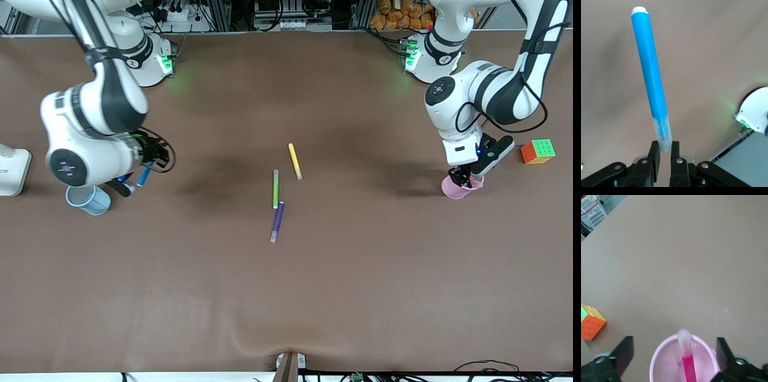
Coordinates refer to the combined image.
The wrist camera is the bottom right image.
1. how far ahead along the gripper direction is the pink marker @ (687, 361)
Roughly 32 mm.
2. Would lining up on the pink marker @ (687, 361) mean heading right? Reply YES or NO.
YES.
